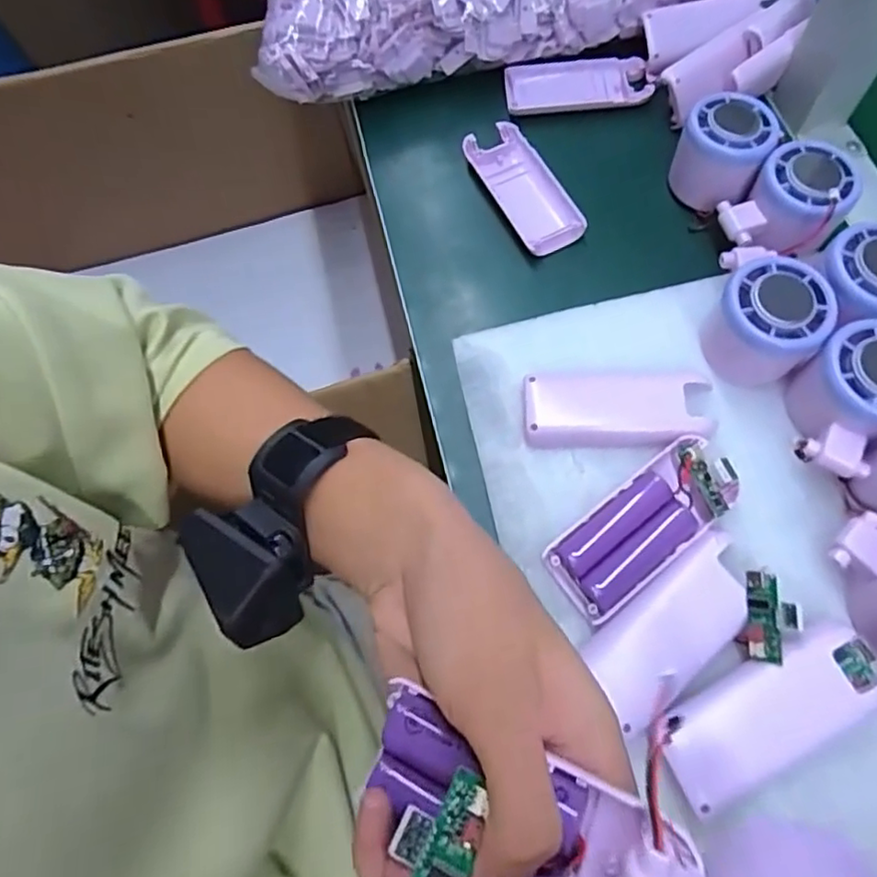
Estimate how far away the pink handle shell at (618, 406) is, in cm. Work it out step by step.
Endpoints: (525, 427), (713, 423)
Physical size ~ 10.6 cm
Size in the image = sqrt((713 - 525)**2 + (427 - 423)**2) = 188 px
Focal length ~ 620 px
Depth = focal length * physical size / size in the image = 620 * 10.6 / 188 = 35.0 cm
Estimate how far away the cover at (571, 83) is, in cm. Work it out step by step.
Endpoints: (505, 92), (655, 80)
Physical size ~ 11.2 cm
Size in the image = sqrt((655 - 505)**2 + (92 - 80)**2) = 150 px
Depth = focal length * physical size / size in the image = 620 * 11.2 / 150 = 46.3 cm
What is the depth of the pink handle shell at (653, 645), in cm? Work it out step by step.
Endpoints: (586, 665), (728, 535)
Physical size ~ 9.3 cm
Size in the image = sqrt((728 - 586)**2 + (665 - 535)**2) = 193 px
Depth = focal length * physical size / size in the image = 620 * 9.3 / 193 = 29.9 cm
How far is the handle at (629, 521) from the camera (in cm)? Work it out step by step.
Endpoints: (565, 594), (727, 459)
Physical size ~ 10.8 cm
Size in the image = sqrt((727 - 565)**2 + (594 - 459)**2) = 211 px
Depth = focal length * physical size / size in the image = 620 * 10.8 / 211 = 31.7 cm
